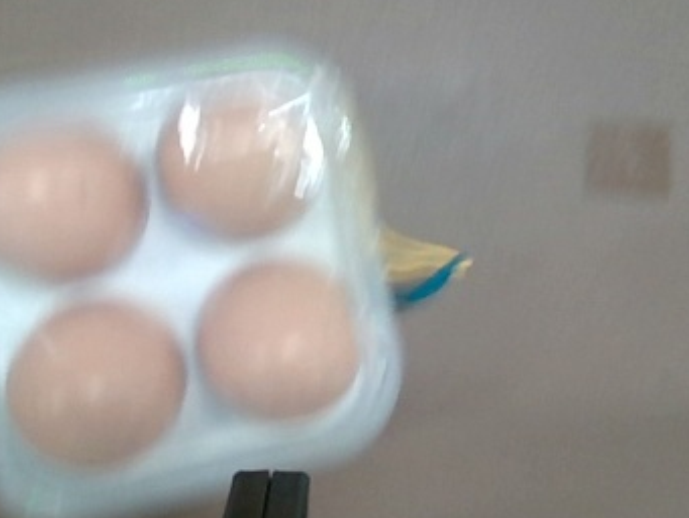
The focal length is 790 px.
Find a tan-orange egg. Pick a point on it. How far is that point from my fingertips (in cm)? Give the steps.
Where the fingertips would meet: pixel (270, 517), depth ~ 16.4 cm
Tan-orange egg: pixel (55, 197), depth ~ 17.8 cm
Forward = object depth - fingertip depth = 17.8 - 16.4 = 1.4 cm
Right of the fingertips ~ -5.0 cm
Down from the fingertips ~ -6.8 cm
Distance = sqrt(forward**2 + right**2 + down**2) = sqrt(1.4**2 + (-5.0)**2 + (-6.8)**2) = 8.6 cm
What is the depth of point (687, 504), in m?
0.247
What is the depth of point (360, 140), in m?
0.240
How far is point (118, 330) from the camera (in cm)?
18.5
